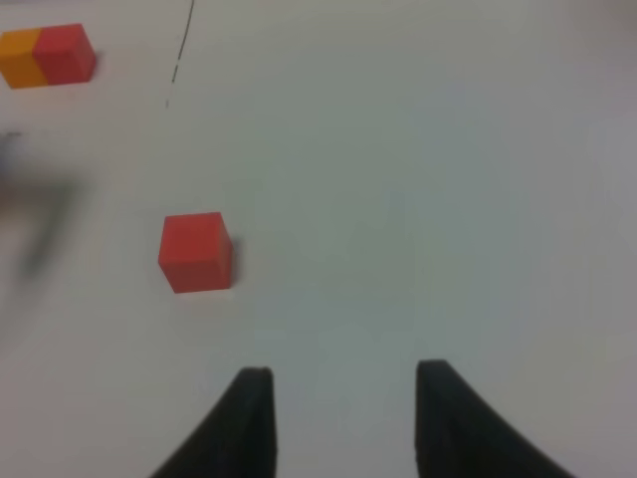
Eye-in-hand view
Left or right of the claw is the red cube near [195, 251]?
Left.
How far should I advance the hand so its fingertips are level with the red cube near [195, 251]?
About 249 mm.
